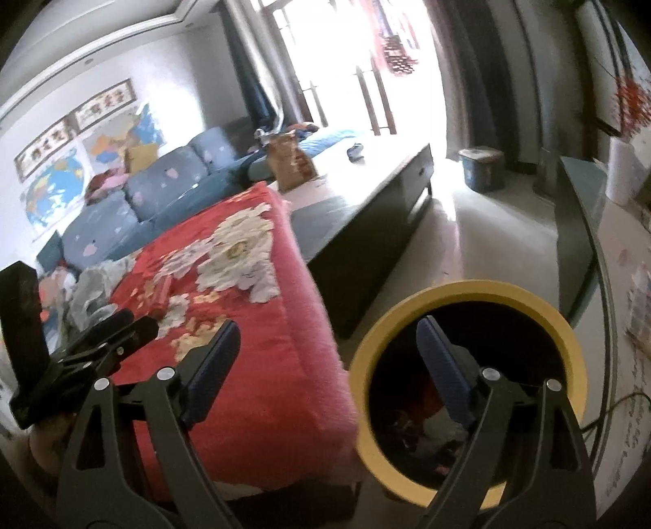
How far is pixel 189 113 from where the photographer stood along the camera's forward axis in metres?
2.51

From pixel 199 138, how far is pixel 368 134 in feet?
6.63

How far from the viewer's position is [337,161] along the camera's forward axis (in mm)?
1279

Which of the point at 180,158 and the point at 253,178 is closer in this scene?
the point at 253,178

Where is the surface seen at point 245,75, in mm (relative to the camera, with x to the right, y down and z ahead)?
(-897, -2059, 2156)

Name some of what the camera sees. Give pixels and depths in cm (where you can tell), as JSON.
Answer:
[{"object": "brown bag", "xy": [291, 165], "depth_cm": 105.4}, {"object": "yellow-rimmed bin", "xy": [518, 339], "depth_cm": 24.3}, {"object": "blue bucket", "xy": [482, 169], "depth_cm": 128.8}, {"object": "side counter", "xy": [610, 252]}, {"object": "dark low table", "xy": [366, 220], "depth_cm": 79.5}]

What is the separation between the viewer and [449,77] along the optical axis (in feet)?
4.09

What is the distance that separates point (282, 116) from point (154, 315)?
267.1cm

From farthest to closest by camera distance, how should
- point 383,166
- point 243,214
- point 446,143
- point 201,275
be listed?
point 446,143 > point 383,166 > point 243,214 > point 201,275

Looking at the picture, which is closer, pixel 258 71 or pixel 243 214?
pixel 243 214

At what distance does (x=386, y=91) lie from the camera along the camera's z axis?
6.304 feet

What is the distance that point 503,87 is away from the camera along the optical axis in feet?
3.46

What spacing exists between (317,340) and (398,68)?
293.9cm

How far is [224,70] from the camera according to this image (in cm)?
255.9

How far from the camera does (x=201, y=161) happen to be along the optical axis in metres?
2.52

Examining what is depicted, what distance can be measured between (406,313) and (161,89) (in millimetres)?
3599

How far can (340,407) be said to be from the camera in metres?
0.18

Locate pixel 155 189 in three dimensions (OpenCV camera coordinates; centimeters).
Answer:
(-182.4, -73.8, 216.6)
